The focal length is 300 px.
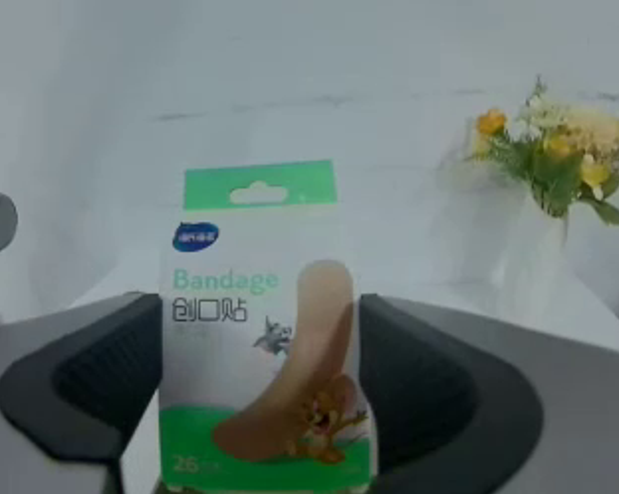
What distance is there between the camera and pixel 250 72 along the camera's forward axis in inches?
14.71

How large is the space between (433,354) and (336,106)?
388 millimetres

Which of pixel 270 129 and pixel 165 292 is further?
pixel 270 129

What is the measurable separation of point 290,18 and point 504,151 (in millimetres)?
332

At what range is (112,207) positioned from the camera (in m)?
0.513

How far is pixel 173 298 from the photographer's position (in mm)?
99

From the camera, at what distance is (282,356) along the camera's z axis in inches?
3.96

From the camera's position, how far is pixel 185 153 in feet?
1.458

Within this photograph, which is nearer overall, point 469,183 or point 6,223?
point 6,223

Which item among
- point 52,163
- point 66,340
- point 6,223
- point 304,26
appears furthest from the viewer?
point 52,163

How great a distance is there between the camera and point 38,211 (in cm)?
55.3

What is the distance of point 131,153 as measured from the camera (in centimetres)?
45.4

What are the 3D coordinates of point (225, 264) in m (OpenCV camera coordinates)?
(-0.029, 0.007, 0.103)

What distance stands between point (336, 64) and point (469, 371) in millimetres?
406

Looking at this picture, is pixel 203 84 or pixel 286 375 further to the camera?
pixel 203 84

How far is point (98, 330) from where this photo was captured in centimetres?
6.5

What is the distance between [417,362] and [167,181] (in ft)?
1.635

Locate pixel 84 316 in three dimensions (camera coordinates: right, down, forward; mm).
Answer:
(-57, 22, 68)

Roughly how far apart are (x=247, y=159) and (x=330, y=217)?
36.7 cm

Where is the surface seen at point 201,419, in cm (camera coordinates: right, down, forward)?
(-3.3, 5.9, 9.5)

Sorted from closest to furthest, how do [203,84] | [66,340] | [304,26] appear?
[66,340], [304,26], [203,84]

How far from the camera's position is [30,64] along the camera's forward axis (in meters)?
0.378
